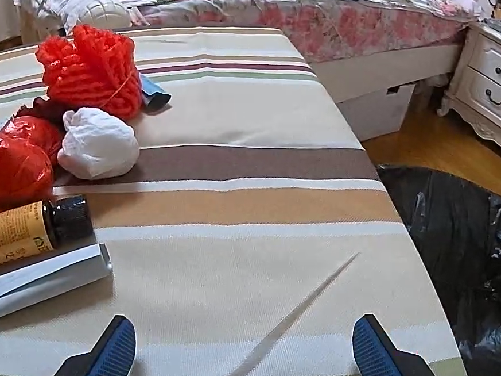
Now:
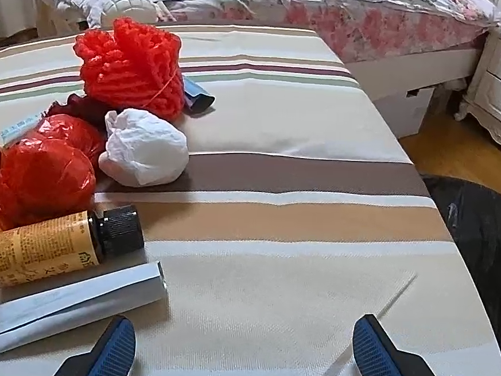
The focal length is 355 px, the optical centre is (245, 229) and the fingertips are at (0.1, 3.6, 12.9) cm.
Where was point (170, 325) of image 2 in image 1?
[112, 301]
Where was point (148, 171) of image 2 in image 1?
[98, 163]
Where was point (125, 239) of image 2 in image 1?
[76, 225]
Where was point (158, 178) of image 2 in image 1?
[108, 169]
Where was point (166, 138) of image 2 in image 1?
[114, 133]
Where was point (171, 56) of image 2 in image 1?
[125, 57]
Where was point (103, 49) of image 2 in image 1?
[61, 54]
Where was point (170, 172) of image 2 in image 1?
[119, 164]
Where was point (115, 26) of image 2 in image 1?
[74, 33]
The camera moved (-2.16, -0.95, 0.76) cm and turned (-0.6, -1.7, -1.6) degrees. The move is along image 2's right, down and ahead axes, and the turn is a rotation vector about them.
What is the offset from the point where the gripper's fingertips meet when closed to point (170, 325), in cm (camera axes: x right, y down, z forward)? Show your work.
Same point in image 1: (112, 301)
Lens distortion: too large to triangulate
Estimated depth ~ 12.8 cm
Right of the camera ~ -2.8 cm
Down from the camera ~ 3.6 cm
Offset = (right, down, depth) - fingertips = (-2.8, 3.6, 12.8) - (0.1, 3.6, 12.9) = (-2.9, 0.0, -0.1) cm
Is that point where the fingertips would close? maybe
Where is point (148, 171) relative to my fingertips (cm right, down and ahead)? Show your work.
Same point in image 1: (98, 163)
Lens distortion: too large to triangulate
Estimated depth ~ 15.2 cm
Right of the camera ~ -4.3 cm
Down from the camera ~ -2.6 cm
Offset = (right, down, depth) - fingertips = (-4.3, -2.6, 15.2) - (0.1, 3.6, 12.9) = (-4.4, -6.2, 2.3) cm
Is that point where the fingertips would close? no
